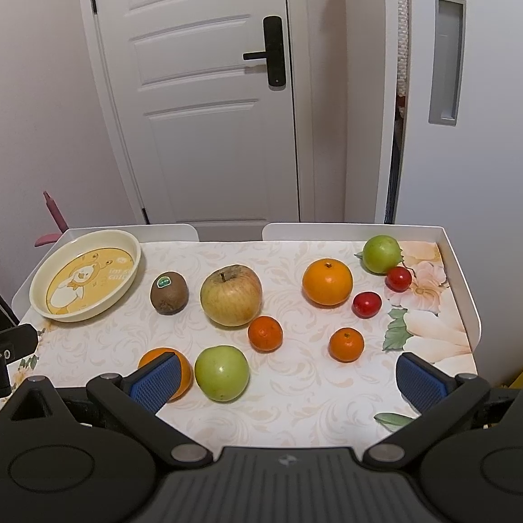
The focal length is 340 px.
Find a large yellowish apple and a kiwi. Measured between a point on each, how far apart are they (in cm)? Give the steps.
Large yellowish apple: at (230, 294), depth ~ 36.4 cm
Kiwi: at (169, 292), depth ~ 40.8 cm
Offset in the image plane ~ 8.6 cm
Depth offset = 40.8 - 36.4 = 4.4 cm
Straight-line distance = sqrt(offset in the image plane**2 + depth offset**2) = sqrt(8.6**2 + 4.4**2) = 9.7 cm
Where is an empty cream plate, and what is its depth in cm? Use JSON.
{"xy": [39, 282], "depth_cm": 44.7}
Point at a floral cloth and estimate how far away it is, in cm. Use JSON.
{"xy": [317, 404], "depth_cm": 32.1}
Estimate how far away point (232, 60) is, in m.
1.059
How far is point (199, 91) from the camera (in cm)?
114.9
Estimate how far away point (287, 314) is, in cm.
41.5
